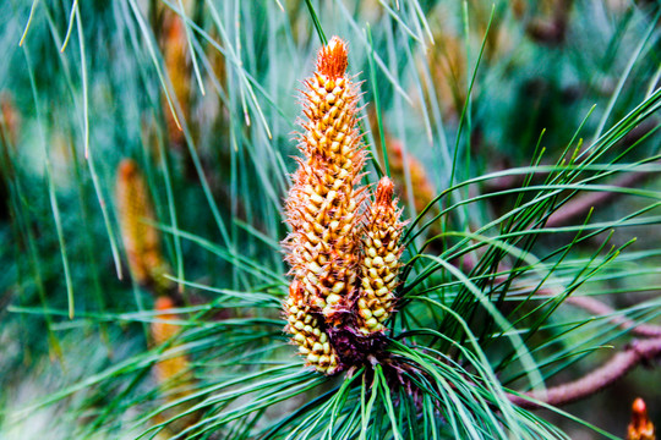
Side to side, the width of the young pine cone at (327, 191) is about 0.9 inches.
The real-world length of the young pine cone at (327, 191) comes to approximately 3.5 inches.
